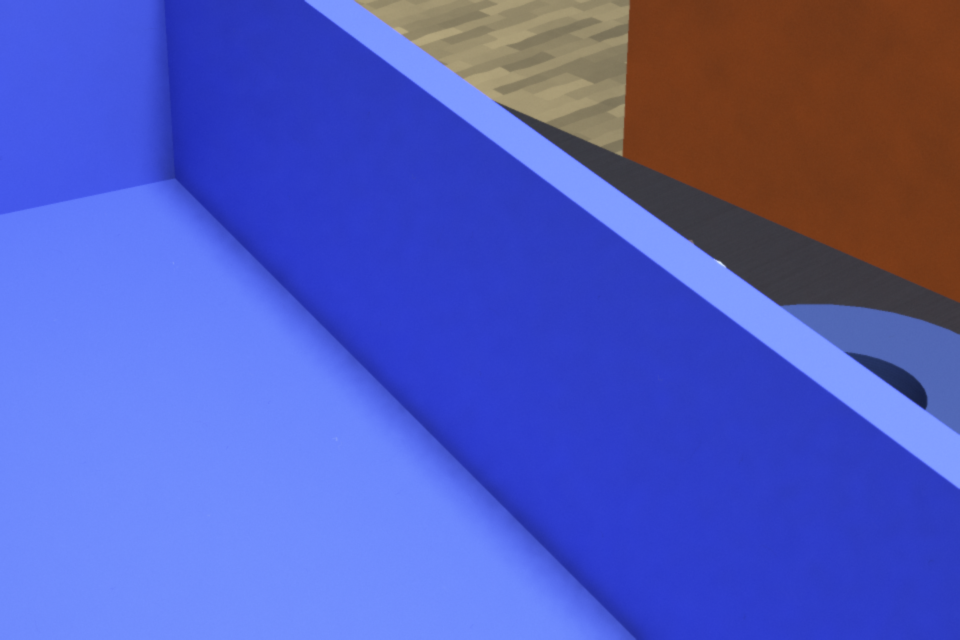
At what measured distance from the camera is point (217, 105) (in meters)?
0.50

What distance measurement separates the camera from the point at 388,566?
39.4 cm

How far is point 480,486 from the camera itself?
1.370 feet

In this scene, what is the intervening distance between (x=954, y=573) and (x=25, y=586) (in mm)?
172

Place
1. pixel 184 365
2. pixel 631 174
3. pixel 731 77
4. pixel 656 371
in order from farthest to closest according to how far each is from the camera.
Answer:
pixel 731 77
pixel 631 174
pixel 184 365
pixel 656 371

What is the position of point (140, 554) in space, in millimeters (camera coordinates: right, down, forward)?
(-61, 42, 397)

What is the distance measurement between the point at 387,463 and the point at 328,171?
65mm

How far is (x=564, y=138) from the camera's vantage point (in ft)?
1.86

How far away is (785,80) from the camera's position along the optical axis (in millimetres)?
846

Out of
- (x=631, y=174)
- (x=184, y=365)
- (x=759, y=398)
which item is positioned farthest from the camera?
(x=631, y=174)

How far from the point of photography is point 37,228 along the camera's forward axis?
512 millimetres

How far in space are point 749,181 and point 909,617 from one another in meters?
0.58

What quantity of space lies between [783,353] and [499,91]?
6.189 ft

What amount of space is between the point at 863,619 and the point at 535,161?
0.338 feet

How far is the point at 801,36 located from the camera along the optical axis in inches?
32.77

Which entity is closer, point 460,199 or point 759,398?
point 759,398

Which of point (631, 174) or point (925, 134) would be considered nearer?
point (631, 174)

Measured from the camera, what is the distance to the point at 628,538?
370 millimetres

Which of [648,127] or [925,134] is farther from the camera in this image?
[648,127]

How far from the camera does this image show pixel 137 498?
0.41 m

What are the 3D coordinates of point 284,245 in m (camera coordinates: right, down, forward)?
(-0.043, -0.016, 0.481)

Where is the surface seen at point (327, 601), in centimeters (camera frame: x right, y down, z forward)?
(-2.7, 4.9, 38.5)

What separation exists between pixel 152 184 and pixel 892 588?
275 millimetres
